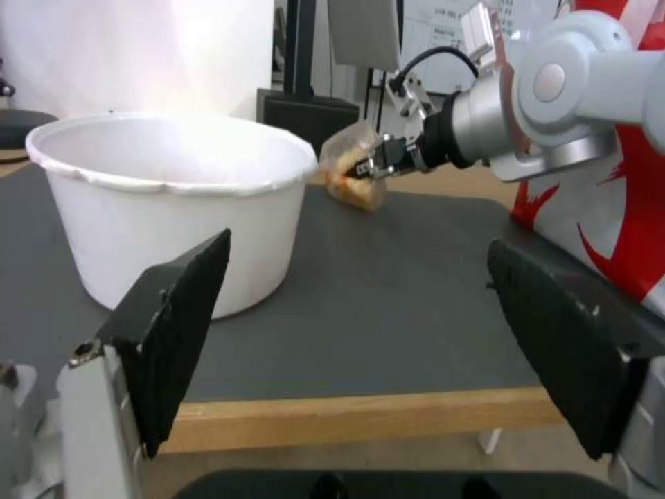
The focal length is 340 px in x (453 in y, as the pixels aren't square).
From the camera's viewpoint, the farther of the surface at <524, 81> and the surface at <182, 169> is the surface at <182, 169>.
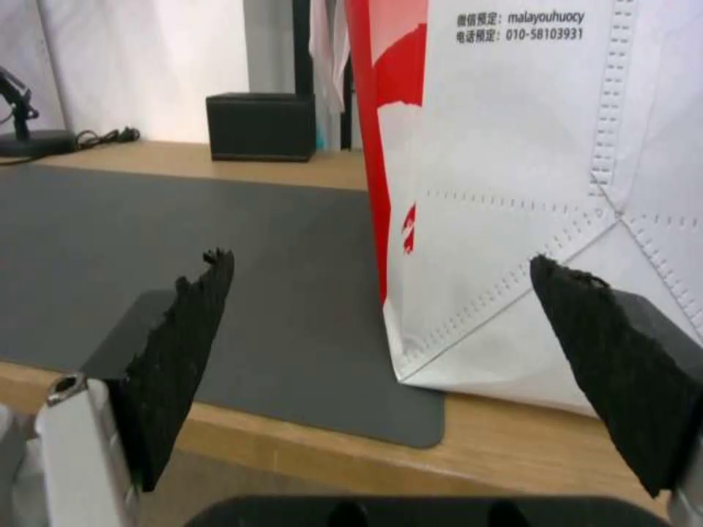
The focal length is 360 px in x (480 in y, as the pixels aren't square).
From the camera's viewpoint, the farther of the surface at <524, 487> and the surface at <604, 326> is the surface at <524, 487>.
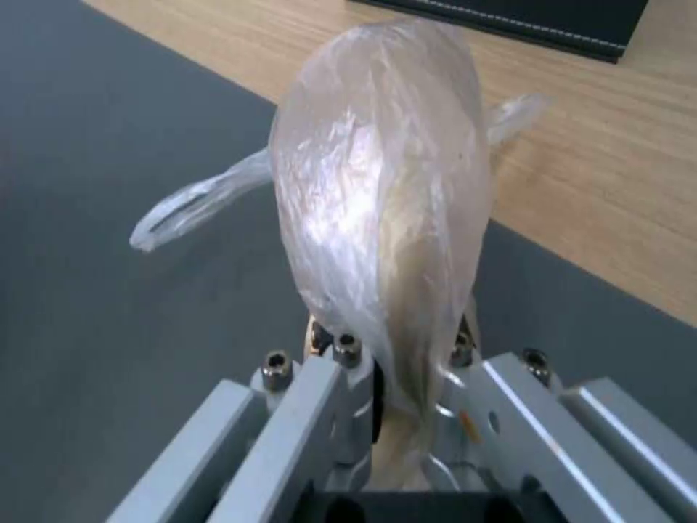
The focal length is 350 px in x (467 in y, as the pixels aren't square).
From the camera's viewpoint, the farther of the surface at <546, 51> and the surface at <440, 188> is the surface at <546, 51>.
